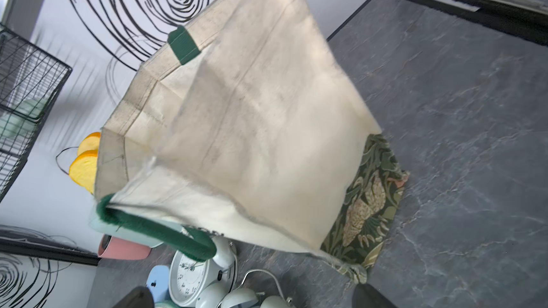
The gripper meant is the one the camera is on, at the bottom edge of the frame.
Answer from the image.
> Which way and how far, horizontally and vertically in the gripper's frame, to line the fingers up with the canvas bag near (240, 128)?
Left 0.008 m, up 0.053 m.
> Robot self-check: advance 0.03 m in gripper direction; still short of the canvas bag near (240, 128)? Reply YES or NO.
YES.
